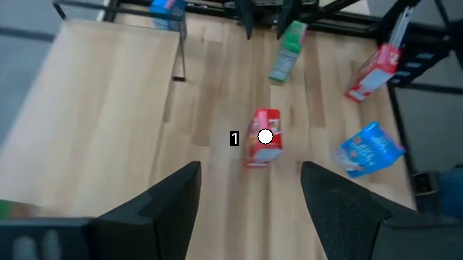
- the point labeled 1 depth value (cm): 37.8
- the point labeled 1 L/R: right
